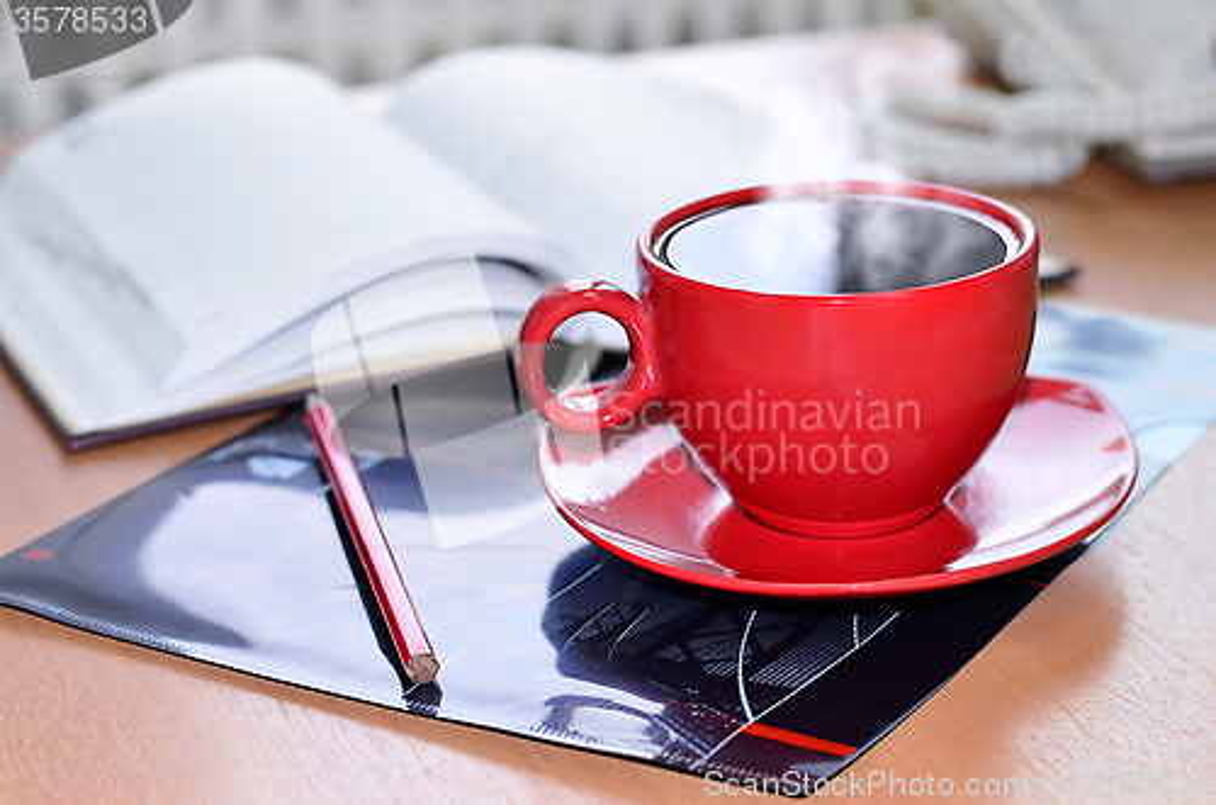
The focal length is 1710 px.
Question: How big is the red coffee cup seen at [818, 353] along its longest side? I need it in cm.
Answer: 11

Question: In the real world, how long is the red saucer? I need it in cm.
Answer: 13

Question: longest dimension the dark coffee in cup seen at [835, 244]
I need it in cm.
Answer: 9

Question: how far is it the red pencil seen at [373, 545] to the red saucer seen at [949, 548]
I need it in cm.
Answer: 13

